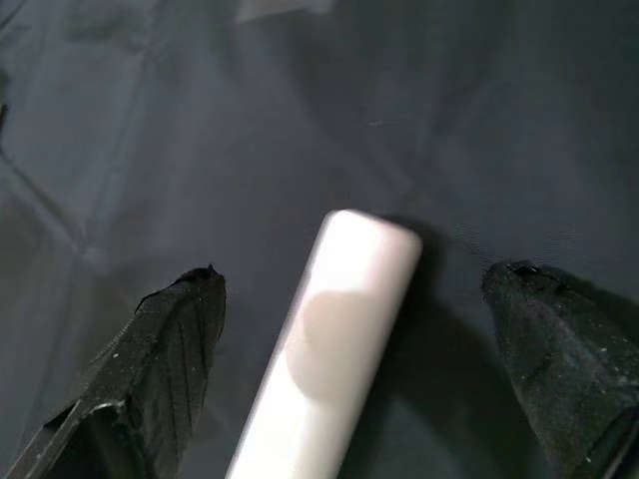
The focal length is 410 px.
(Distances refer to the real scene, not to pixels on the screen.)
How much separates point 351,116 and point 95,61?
20.4 cm

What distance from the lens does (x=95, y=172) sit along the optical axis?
9.37 inches

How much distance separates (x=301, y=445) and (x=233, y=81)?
0.508ft

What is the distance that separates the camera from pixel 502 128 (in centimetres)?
11.5

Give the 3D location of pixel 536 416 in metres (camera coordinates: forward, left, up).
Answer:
(0.078, -0.042, -0.036)

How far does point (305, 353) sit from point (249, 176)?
0.09m

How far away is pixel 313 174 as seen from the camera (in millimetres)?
151

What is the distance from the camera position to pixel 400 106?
13.5 centimetres

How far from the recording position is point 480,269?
11.3 centimetres

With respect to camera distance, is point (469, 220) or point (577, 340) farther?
point (469, 220)

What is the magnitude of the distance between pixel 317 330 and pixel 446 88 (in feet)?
0.28

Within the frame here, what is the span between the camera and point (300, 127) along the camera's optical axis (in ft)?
0.52

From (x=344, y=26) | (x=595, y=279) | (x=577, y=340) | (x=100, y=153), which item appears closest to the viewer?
(x=577, y=340)

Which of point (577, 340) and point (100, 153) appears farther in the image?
point (100, 153)

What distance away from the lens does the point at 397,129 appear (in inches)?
5.27

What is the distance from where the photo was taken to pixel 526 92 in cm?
11.3

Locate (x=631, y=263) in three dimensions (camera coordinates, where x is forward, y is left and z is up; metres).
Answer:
(0.095, -0.074, -0.007)

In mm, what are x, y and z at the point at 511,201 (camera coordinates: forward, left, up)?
(111, -53, 9)

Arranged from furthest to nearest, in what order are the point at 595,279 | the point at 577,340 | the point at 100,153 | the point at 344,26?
the point at 100,153, the point at 344,26, the point at 595,279, the point at 577,340

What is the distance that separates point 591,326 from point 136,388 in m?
0.08

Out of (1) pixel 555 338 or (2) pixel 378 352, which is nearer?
(1) pixel 555 338

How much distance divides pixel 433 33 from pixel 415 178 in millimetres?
49

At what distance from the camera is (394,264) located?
109 millimetres
